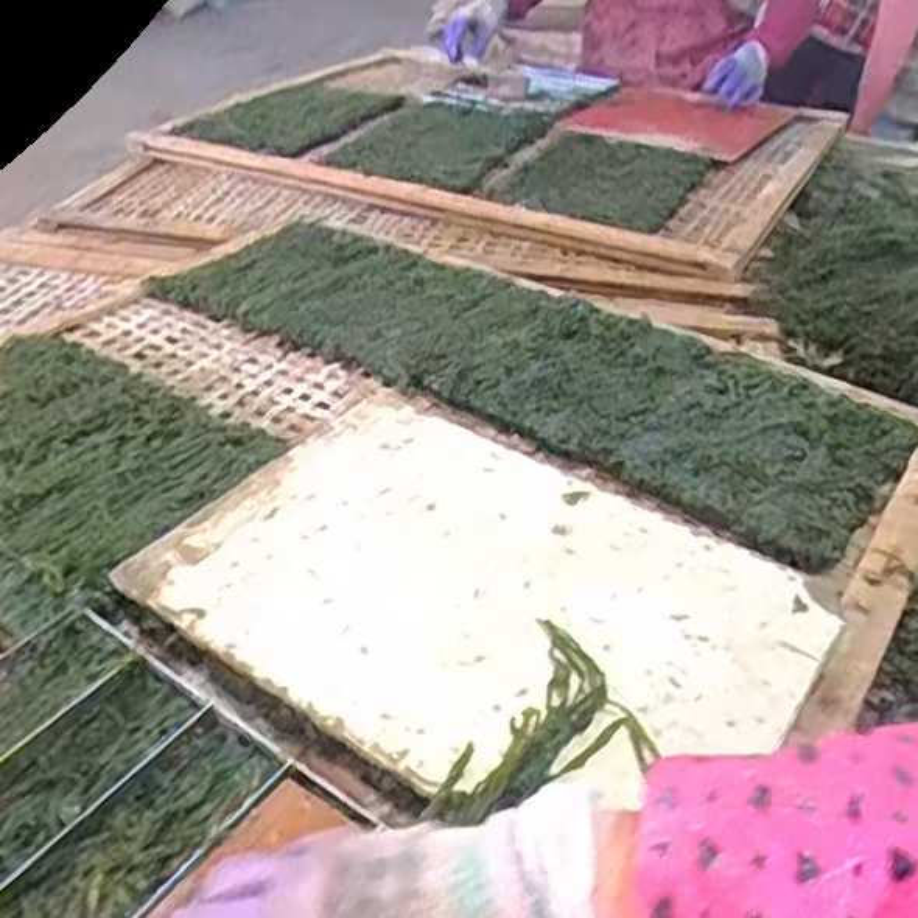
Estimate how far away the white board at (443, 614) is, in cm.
58.6
